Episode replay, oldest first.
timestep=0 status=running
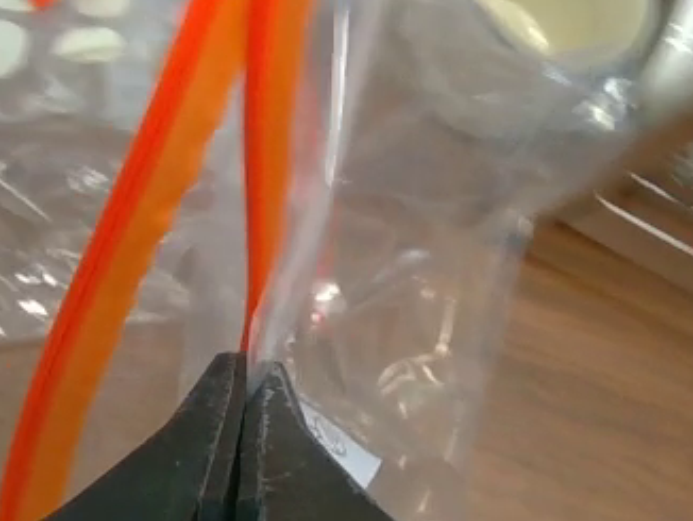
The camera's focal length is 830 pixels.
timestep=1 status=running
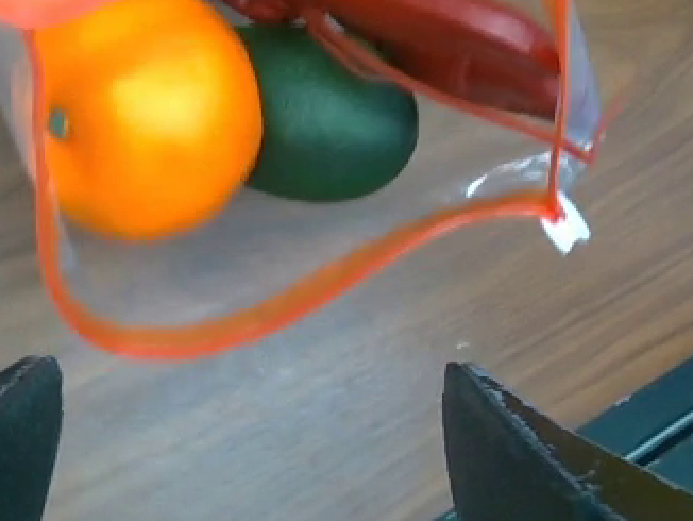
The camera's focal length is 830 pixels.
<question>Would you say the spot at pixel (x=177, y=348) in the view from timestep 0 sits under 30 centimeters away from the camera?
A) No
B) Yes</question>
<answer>A</answer>
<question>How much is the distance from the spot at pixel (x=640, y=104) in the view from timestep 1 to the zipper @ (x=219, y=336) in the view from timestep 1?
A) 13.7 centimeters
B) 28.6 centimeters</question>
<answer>B</answer>
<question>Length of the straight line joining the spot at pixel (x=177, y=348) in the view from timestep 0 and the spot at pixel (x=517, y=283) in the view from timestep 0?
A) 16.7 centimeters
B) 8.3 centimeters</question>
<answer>A</answer>
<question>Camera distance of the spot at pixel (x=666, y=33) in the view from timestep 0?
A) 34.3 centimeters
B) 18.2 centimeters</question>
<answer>A</answer>
